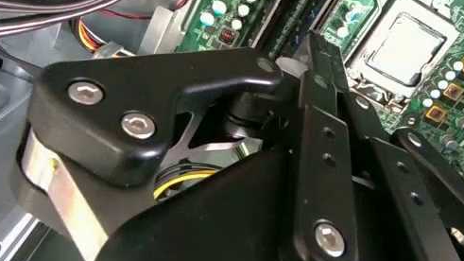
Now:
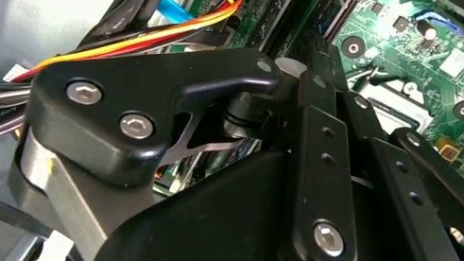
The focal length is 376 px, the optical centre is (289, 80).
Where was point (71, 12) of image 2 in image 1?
out of view
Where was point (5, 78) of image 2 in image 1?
out of view
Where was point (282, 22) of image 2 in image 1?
out of view
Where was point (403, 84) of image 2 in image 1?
out of view
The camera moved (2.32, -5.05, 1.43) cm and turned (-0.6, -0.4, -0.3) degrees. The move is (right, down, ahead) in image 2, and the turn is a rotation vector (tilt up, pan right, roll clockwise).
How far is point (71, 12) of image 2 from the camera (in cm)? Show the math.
In image 1: out of view, so can't triangulate
Depth by eye ≈ 19.8 cm
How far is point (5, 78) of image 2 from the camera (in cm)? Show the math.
In image 1: out of view, so can't triangulate
Depth by eye ≈ 20.8 cm
